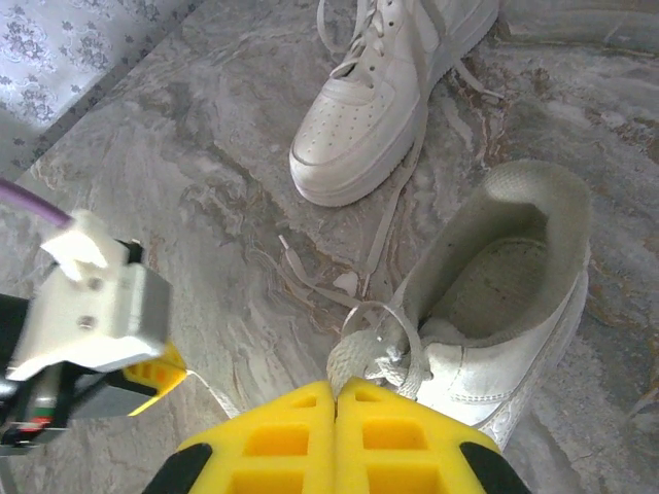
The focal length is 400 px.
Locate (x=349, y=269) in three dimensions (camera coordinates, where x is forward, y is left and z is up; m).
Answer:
(0.315, -0.015, -0.017)

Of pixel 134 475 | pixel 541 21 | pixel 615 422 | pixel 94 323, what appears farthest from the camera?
pixel 541 21

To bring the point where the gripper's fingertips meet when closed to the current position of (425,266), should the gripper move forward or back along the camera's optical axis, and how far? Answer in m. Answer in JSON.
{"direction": "forward", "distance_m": 0.107}

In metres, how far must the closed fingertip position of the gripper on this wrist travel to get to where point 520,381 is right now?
0.119

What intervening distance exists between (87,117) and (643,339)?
69.0 cm

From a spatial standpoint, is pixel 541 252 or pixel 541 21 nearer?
pixel 541 252

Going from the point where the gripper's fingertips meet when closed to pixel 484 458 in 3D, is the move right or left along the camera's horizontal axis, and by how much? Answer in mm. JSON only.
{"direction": "right", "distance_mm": 22}

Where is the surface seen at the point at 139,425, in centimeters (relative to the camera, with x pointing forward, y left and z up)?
(31.3, 15.0, -14.0)

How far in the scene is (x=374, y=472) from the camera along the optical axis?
58 millimetres

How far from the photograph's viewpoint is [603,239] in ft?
0.855

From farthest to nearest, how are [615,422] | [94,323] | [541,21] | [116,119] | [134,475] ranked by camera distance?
[116,119], [541,21], [134,475], [615,422], [94,323]

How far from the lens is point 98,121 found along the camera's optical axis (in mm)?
568

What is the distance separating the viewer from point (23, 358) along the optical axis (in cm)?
18.2

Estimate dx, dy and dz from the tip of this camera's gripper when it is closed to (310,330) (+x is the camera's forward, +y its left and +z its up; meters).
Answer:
(0.209, 0.016, -0.027)

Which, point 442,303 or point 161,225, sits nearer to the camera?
point 442,303

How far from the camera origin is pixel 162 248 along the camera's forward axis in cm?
40.0

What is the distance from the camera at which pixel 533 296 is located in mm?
182

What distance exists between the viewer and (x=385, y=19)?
1.002ft

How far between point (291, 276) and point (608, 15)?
0.355m

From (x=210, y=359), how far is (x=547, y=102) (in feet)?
1.126

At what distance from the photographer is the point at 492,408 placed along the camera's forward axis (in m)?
0.175

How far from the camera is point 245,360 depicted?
309 mm

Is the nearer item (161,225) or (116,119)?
(161,225)

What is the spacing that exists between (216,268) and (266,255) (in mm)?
49

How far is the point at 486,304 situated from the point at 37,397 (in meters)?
0.241

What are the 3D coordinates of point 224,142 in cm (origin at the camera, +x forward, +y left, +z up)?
(44.5, 11.7, 11.7)

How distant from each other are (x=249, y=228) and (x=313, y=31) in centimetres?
28.1
